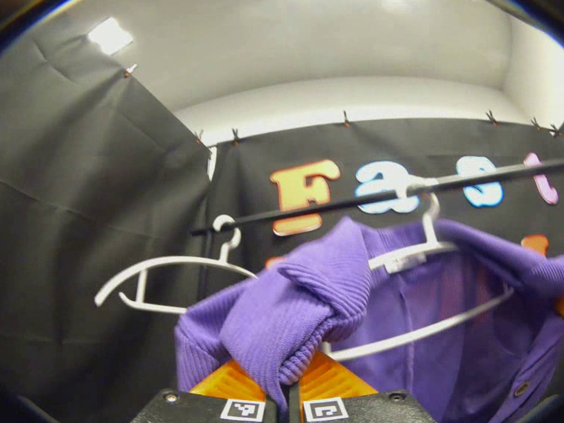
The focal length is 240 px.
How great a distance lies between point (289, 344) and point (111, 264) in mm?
652

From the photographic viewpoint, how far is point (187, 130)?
102.0cm

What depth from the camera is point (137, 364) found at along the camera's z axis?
18.10 inches

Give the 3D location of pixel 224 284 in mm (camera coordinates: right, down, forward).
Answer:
(-222, 315, 843)

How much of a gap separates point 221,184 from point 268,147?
30.0cm

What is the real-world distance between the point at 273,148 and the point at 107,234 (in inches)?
31.73

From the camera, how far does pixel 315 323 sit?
0.329 ft

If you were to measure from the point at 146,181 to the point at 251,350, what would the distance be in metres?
0.814

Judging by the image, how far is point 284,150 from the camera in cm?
103.8

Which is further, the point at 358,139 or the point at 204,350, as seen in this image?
the point at 358,139

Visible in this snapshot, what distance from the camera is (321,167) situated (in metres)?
0.933

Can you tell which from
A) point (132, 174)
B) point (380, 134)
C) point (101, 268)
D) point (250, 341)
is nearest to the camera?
point (250, 341)

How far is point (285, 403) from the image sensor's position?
0.220 feet

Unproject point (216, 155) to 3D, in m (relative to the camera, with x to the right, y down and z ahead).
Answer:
(-0.346, -0.339, 1.182)

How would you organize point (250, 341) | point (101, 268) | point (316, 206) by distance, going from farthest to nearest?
point (101, 268)
point (316, 206)
point (250, 341)

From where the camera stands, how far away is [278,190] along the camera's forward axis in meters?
0.954

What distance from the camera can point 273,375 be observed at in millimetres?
80

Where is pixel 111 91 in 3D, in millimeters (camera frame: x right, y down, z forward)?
(-600, -494, 569)

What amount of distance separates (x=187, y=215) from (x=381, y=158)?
82.0 centimetres

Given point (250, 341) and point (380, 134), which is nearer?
point (250, 341)

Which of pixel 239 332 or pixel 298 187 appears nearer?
pixel 239 332

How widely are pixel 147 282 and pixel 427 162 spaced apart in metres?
1.110

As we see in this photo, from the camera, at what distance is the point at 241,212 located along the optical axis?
969mm
